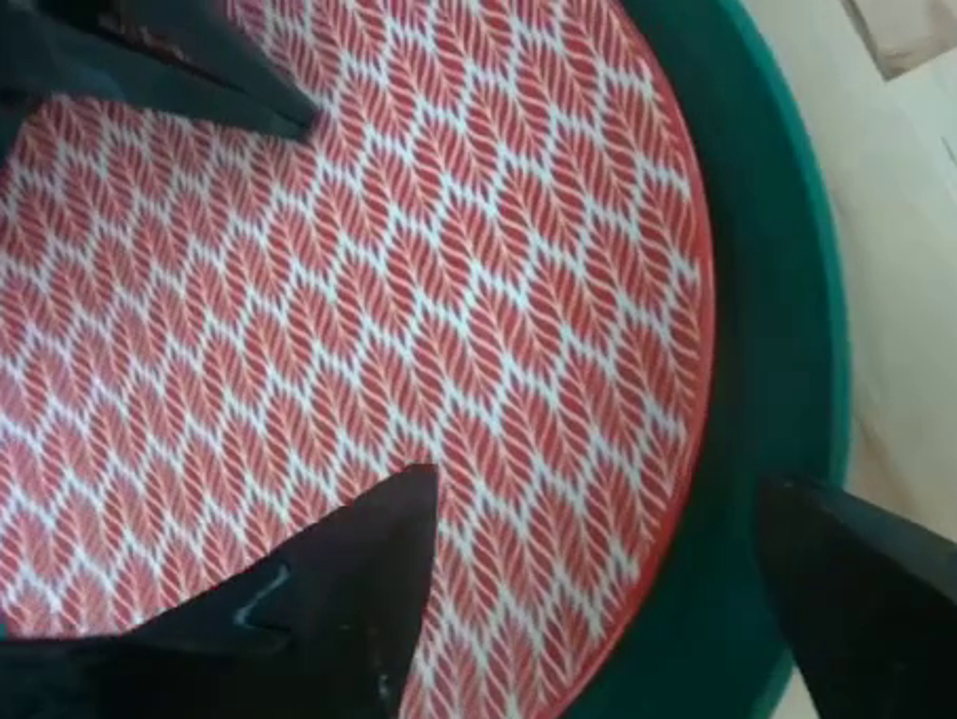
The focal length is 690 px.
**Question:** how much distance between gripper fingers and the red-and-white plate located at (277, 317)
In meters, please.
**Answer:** ~0.107 meters.

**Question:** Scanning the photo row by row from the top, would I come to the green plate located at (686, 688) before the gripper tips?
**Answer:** No.

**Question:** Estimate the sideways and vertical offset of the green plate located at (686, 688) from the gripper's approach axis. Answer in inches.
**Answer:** 0.6 inches right, then 1.8 inches down.

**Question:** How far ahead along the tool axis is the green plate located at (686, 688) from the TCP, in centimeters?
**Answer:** ~0.7 centimeters.

